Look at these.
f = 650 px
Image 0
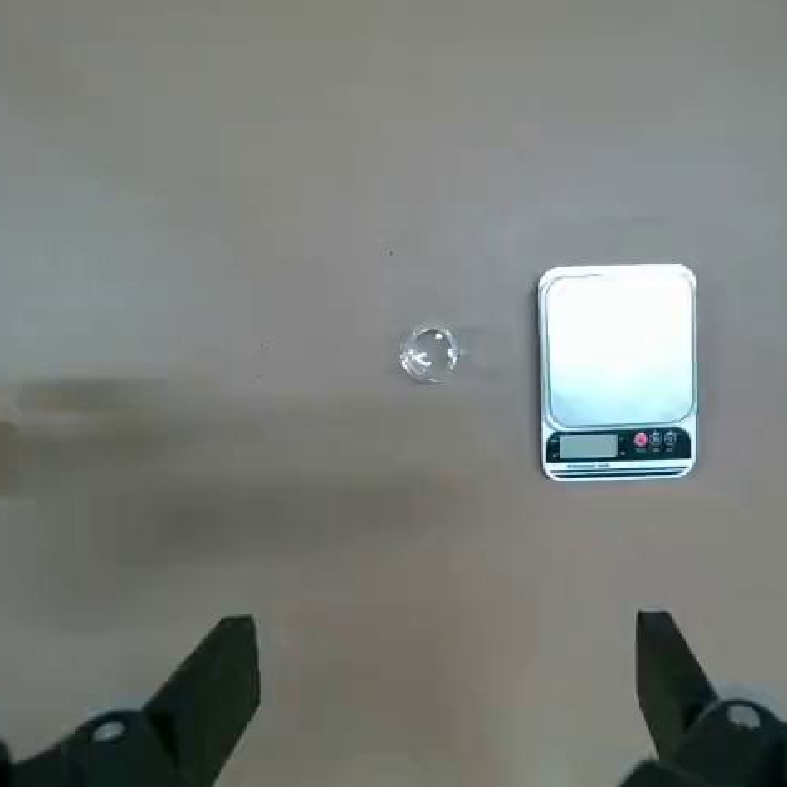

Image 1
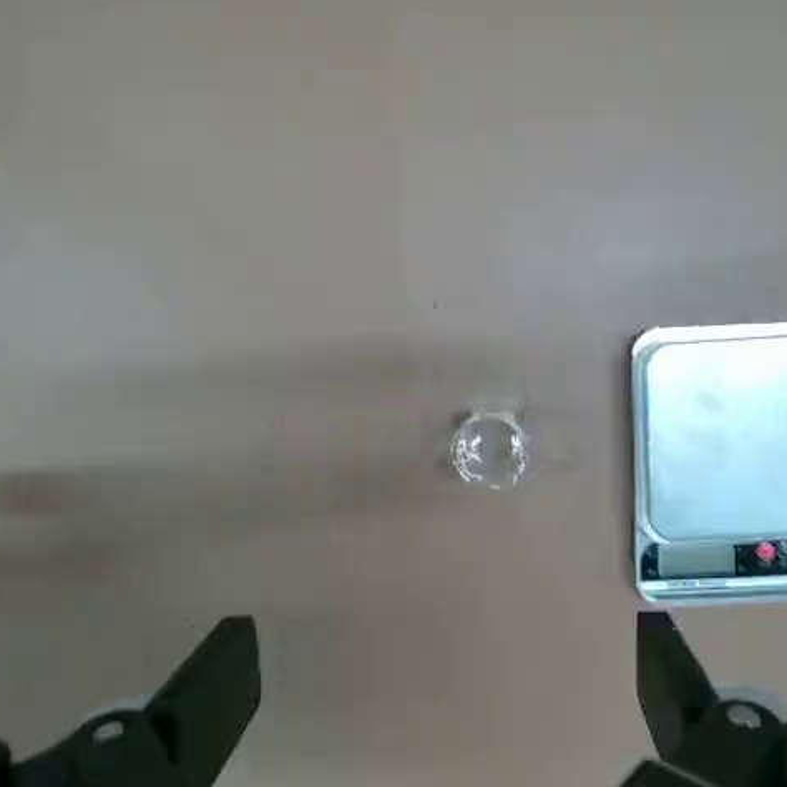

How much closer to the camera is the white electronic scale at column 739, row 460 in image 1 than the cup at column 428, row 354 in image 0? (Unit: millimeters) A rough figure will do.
182 mm
